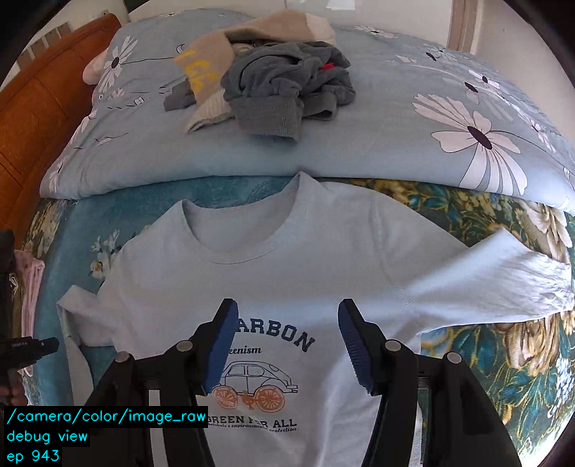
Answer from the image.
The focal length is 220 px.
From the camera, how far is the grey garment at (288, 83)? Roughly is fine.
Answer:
It's roughly 6 in from the lens.
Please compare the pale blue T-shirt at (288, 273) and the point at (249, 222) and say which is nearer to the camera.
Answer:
Looks like the pale blue T-shirt at (288, 273).
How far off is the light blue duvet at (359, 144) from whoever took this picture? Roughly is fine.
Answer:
Estimated at 9 in.
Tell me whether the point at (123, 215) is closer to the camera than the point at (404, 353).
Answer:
no
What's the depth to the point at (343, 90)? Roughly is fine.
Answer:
Maybe 9 in.
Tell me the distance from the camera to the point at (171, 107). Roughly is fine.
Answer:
Looks like 13 in.
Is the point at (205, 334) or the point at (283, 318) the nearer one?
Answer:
The point at (205, 334), by the look of it.
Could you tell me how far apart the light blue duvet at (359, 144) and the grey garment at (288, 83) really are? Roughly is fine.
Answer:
Looks like 4 in.
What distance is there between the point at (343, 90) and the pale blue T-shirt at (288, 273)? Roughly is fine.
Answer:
They're about 10 in apart.
